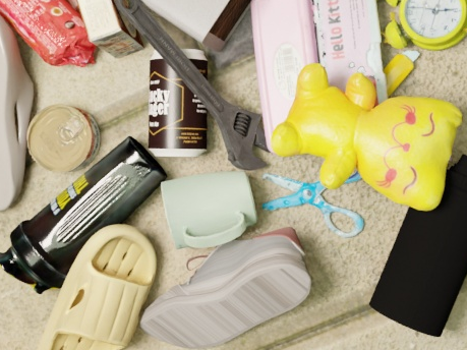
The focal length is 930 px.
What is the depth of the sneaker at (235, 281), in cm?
111.6
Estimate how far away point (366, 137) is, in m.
0.991
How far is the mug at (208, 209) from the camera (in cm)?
110.5
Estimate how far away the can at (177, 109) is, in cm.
113.8
